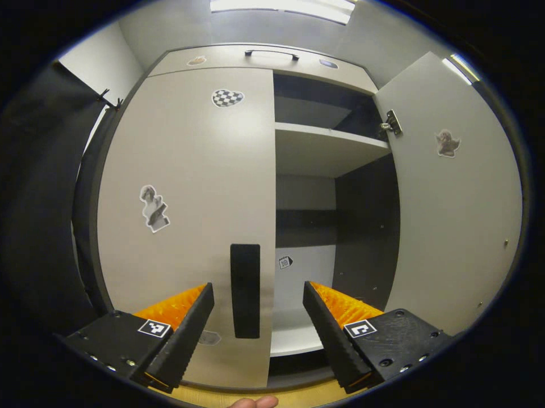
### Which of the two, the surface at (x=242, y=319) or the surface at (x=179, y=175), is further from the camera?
the surface at (x=179, y=175)

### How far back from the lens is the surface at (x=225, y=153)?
~21.0 cm

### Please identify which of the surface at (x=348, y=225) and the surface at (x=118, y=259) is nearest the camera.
the surface at (x=118, y=259)

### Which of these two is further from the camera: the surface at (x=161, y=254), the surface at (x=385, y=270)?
the surface at (x=385, y=270)

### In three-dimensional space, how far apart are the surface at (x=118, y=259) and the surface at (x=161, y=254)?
~7.4 cm

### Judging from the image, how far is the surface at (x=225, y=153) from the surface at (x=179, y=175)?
~6.5 cm

